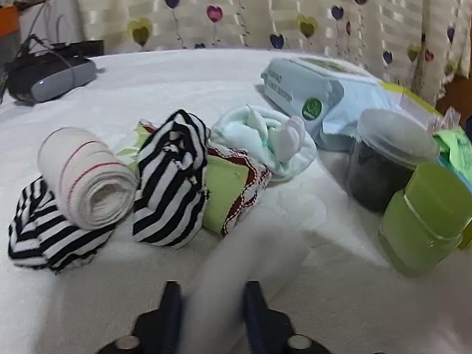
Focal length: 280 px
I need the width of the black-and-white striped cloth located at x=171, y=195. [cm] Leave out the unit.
3.4

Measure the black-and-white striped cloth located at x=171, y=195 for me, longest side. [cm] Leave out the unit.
7.4

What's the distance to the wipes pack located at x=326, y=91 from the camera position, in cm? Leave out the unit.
21.4

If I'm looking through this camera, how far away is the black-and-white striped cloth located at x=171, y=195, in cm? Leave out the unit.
13.4

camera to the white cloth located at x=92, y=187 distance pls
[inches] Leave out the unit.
5.3

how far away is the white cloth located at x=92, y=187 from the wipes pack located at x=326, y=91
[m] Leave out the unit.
0.208

